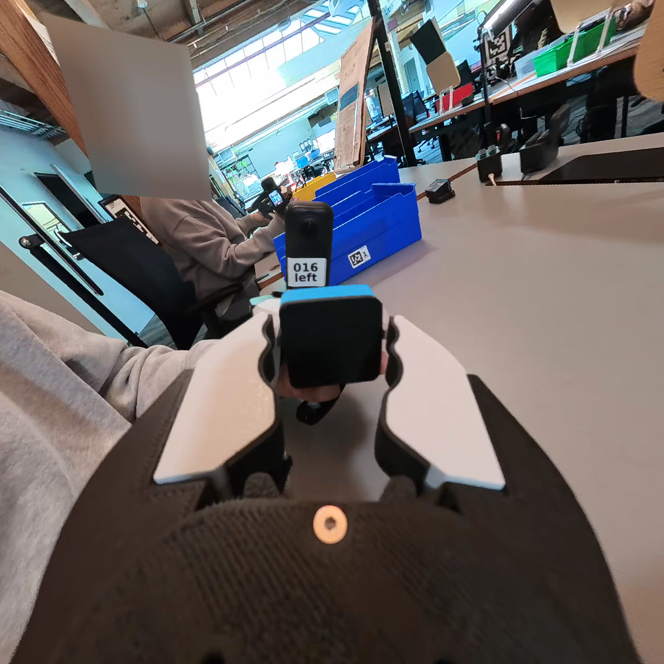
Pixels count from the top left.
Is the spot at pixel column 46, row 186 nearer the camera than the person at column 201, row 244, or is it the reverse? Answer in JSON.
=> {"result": "person at column 201, row 244"}
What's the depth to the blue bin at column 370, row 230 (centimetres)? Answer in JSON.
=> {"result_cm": 51.3}
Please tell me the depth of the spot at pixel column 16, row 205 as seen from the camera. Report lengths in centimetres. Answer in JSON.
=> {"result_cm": 51.3}
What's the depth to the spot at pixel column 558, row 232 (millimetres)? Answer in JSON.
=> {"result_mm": 379}
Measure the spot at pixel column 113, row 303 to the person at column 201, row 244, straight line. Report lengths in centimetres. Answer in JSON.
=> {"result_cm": 387.0}
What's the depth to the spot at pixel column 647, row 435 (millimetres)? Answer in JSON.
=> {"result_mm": 175}
